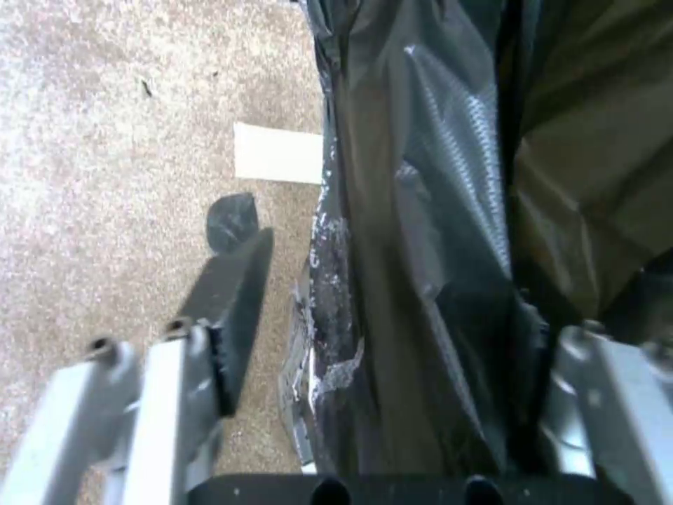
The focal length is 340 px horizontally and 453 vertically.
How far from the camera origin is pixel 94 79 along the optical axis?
1.104 feet

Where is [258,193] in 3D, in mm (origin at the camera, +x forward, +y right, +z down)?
(370, -84, -50)

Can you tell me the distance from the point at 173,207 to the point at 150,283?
0.061 meters

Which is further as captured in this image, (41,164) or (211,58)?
(211,58)

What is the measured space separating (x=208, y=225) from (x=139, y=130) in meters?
0.100

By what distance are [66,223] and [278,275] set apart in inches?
7.52

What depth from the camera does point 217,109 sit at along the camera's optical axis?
37.8cm

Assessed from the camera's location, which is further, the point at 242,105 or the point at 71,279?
the point at 242,105

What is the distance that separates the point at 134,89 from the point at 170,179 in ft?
0.273

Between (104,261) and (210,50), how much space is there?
0.213 meters

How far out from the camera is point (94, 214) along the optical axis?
306 millimetres

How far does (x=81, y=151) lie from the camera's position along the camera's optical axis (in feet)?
1.035

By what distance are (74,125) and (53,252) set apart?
0.096 metres

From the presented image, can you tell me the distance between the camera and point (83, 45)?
34.0cm

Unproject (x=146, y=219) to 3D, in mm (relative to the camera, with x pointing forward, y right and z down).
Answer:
(322, -179, -25)

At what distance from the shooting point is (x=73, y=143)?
315 mm

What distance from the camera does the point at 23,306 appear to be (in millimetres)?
272

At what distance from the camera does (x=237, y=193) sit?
0.362 metres

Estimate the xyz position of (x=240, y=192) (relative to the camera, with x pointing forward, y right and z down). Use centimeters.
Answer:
(36.3, -10.1, -5.0)

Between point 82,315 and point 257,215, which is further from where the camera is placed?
point 257,215

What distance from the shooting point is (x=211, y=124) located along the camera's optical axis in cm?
37.0
